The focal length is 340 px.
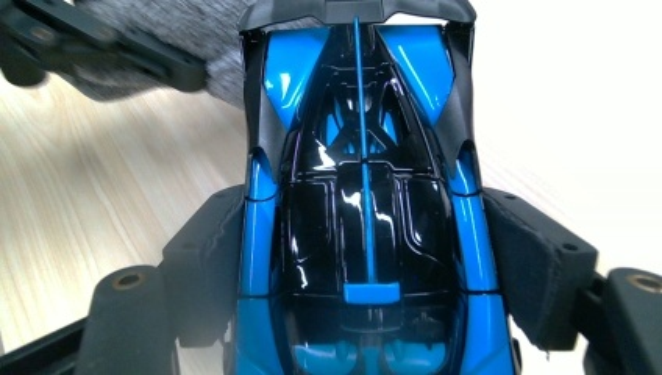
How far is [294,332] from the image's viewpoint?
76 mm

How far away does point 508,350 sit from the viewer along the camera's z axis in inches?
2.82

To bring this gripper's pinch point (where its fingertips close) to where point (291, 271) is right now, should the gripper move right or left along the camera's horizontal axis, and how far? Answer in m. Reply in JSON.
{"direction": "left", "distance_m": 0.018}

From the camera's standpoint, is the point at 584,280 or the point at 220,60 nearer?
the point at 584,280

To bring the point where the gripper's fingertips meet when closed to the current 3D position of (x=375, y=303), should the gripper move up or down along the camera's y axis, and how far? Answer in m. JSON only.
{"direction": "down", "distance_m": 0.019}

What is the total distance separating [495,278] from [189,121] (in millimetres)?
258

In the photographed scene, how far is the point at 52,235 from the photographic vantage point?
0.234m

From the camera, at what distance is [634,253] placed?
19.0 centimetres

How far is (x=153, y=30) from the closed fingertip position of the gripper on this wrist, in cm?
13.1

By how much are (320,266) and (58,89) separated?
0.353 meters

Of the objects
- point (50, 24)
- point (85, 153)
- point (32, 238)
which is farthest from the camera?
point (85, 153)

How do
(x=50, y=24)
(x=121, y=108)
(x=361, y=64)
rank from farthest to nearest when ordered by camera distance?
1. (x=121, y=108)
2. (x=50, y=24)
3. (x=361, y=64)

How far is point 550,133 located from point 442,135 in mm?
198

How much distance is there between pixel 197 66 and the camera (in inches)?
6.57

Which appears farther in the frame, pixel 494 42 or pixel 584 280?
pixel 494 42

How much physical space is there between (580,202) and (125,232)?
11.59 inches

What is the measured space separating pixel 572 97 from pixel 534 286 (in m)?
0.241

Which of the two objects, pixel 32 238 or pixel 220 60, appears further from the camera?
pixel 32 238

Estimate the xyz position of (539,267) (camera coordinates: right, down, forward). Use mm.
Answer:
(41, 16, 66)

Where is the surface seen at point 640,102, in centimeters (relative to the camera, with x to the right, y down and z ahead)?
(22.0, -6.0, 23.9)

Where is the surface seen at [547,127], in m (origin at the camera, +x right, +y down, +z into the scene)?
(0.152, -0.042, 0.236)

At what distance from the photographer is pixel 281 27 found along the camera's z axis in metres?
0.090

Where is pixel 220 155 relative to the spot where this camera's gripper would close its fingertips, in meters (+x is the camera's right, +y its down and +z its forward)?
(-0.090, -0.030, 0.140)

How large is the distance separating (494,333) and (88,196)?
27.6cm

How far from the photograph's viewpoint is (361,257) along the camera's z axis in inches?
3.05

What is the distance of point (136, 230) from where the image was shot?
229 mm

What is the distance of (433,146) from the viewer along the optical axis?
0.083 m
